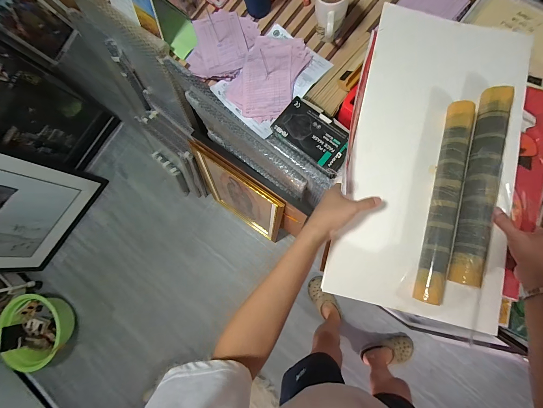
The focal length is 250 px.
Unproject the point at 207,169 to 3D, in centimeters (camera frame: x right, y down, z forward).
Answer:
(-27.0, -14.7, 103.8)

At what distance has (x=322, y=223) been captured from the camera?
1.307 ft

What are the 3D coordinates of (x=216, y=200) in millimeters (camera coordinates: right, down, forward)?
(-314, -21, 1396)

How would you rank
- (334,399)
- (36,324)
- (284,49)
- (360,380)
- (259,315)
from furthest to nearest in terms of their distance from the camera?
(36,324) → (360,380) → (284,49) → (334,399) → (259,315)

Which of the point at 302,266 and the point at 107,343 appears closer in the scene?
the point at 302,266

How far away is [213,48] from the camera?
688 mm

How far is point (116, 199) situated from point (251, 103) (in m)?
1.336

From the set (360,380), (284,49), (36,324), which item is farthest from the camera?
(36,324)

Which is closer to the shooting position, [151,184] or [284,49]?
[284,49]

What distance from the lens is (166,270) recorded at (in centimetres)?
146.1

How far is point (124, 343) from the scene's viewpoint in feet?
4.749

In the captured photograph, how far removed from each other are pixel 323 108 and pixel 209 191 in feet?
3.015

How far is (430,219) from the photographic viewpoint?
1.471 feet

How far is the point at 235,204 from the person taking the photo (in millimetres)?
1286

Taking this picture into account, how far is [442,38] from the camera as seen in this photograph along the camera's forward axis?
505 mm

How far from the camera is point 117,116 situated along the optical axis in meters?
1.552

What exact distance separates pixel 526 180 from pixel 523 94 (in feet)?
0.569

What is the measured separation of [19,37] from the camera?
1541 millimetres

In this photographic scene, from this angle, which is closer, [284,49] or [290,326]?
[284,49]

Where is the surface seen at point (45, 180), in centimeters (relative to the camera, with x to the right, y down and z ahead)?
(-122.7, -12.9, 133.8)

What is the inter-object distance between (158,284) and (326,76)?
1411mm

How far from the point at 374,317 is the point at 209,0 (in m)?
1.458

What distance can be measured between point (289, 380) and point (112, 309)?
52.58 inches
